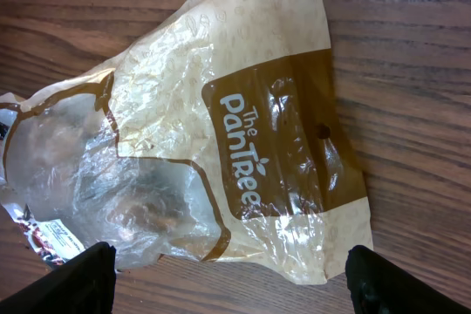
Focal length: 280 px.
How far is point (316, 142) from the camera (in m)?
0.130
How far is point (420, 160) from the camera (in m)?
0.135
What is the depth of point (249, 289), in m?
0.195
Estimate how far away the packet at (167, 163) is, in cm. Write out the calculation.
Actual size ~ 12.3 cm
Opposite edges: (167, 20), (167, 254)
Size in the image = 254 - 20 = 234 px
Distance = focal length * actual size / size in the image = 280 * 12.3 / 234 = 14.7 cm
